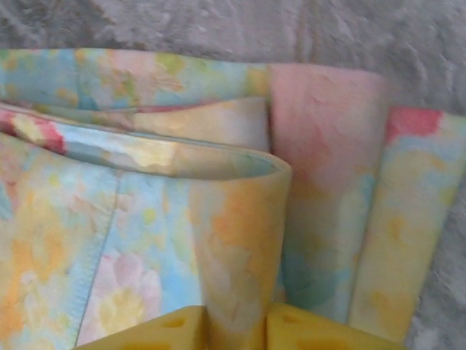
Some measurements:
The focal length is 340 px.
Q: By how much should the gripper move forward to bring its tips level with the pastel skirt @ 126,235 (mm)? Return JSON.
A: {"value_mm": 45}
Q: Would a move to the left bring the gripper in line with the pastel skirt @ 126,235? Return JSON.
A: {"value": true}
